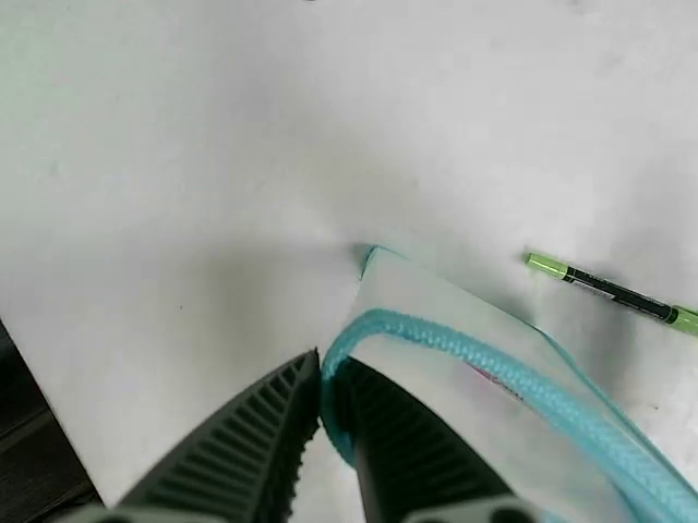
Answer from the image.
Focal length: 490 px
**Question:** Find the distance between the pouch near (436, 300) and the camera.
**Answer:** Its depth is about 27.4 cm.

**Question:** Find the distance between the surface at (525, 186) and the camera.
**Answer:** Its depth is about 32.1 cm.

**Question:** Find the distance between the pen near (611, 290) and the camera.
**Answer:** Its depth is about 30.7 cm.

